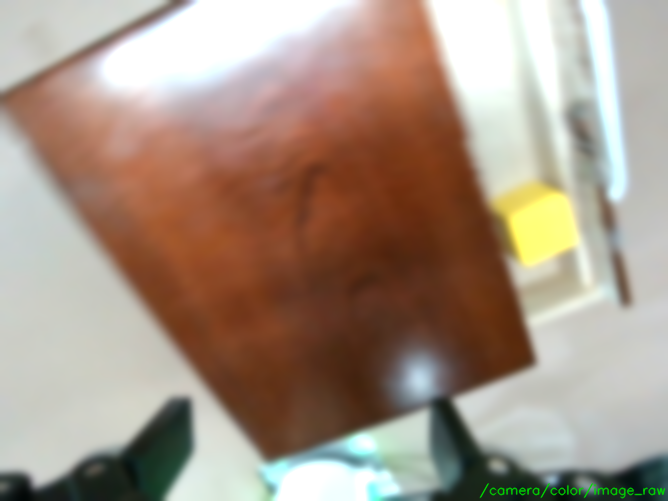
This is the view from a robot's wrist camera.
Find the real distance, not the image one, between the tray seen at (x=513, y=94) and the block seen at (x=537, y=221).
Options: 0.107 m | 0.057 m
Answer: 0.107 m
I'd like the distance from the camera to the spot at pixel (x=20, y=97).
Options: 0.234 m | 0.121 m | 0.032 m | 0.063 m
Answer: 0.234 m
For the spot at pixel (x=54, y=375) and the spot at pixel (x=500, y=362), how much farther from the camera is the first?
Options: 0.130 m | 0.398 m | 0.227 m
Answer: 0.227 m
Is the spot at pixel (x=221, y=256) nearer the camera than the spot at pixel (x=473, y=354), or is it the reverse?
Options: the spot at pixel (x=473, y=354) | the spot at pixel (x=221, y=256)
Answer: the spot at pixel (x=221, y=256)
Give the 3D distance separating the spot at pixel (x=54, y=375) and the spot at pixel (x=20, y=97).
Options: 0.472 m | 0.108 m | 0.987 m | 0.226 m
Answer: 0.472 m
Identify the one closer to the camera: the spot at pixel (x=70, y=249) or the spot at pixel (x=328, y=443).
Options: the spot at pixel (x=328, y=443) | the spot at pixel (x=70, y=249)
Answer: the spot at pixel (x=328, y=443)
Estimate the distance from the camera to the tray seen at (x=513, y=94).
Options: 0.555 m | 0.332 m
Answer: 0.332 m
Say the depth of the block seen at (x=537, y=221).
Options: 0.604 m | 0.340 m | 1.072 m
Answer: 0.340 m
